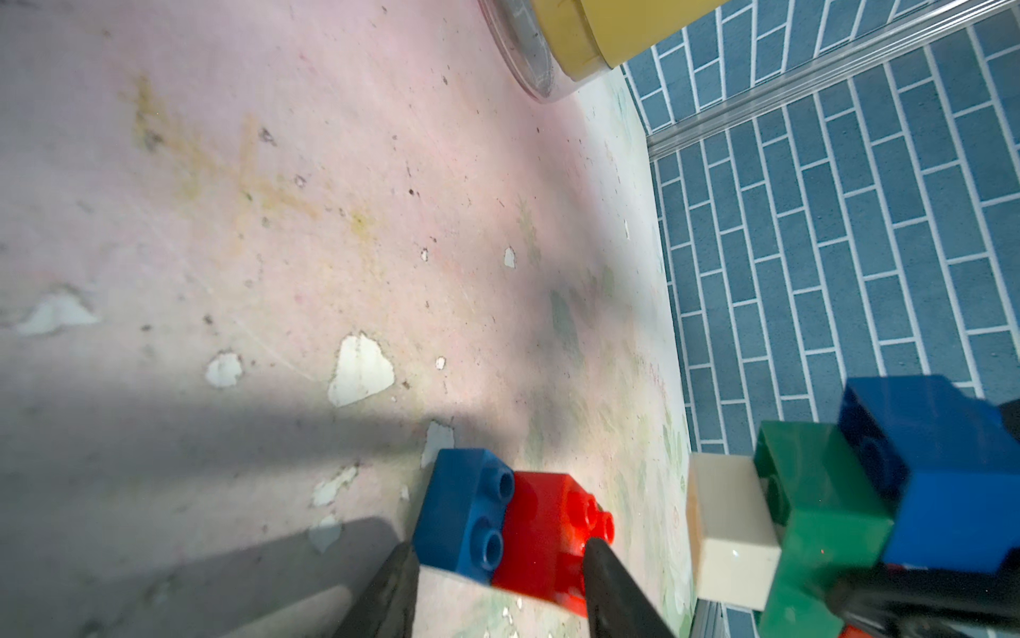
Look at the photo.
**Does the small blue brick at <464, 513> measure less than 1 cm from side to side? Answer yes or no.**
no

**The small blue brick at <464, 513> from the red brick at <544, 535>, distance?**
The segment joining the small blue brick at <464, 513> and the red brick at <544, 535> has a length of 2.3 cm.

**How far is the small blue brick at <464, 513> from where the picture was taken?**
Measured from the camera, the small blue brick at <464, 513> is 9.5 cm away.

